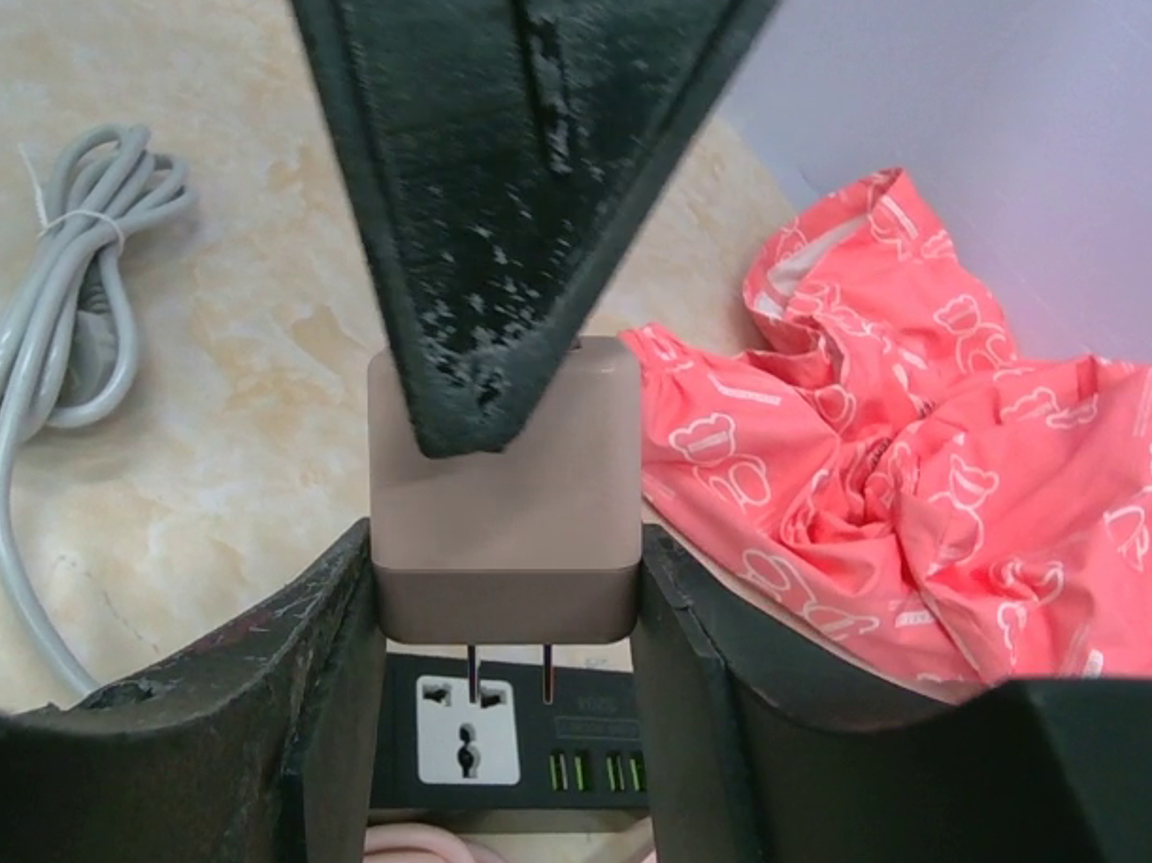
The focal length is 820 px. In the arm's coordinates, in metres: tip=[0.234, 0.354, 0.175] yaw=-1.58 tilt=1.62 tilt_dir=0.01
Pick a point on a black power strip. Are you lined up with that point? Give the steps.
Black power strip: at (468, 745)
Where the gripper would land, going straight down: (519, 541)
Gap right in the image ≈ 0.045 m, ignoring height (the point only appears left of the landing spot because of the viewpoint)
Gap up in the image ≈ 0.018 m, ignoring height (the point only appears below the landing spot because of the viewpoint)
Image right, in the arm's axes = (cos(yaw), sin(yaw)) = (cos(-1.58), sin(-1.58)) = (-0.009, -1.000)
Image up, in the arm's axes = (-sin(yaw), cos(yaw)) = (1.000, -0.009)
Move = gap right × image right + gap up × image up = 0.045 × (-0.009, -1.000) + 0.018 × (1.000, -0.009) = (0.018, -0.045) m
New position = tip + move = (0.234, 0.354) + (0.018, -0.045) = (0.252, 0.309) m
Length of the move = √(0.018² + (-0.045)²) = 0.048 m
Lined up (within 0.02 m)? 0.048 ≥ 0.02, so no
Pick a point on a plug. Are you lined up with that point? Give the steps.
Plug: at (506, 519)
Where the gripper would land, going straight down: (519, 541)
Gap right in the image ≈ -0.012 m
Gap up in the image ≈ -0.015 m, ignoring height (the point only appears above the landing spot because of the viewpoint)
Image right, in the arm's axes = (cos(yaw), sin(yaw)) = (cos(-1.58), sin(-1.58)) = (-0.009, -1.000)
Image up, in the arm's axes = (-sin(yaw), cos(yaw)) = (1.000, -0.009)
Move = gap right × image right + gap up × image up = -0.012 × (-0.009, -1.000) + (-0.015) × (1.000, -0.009) = (-0.015, 0.012) m
New position = tip + move = (0.234, 0.354) + (-0.015, 0.012) = (0.219, 0.366) m
Length of the move = √((-0.015)² + 0.012²) = 0.019 m
Lined up (within 0.02 m)? 0.019 < 0.02, so yes
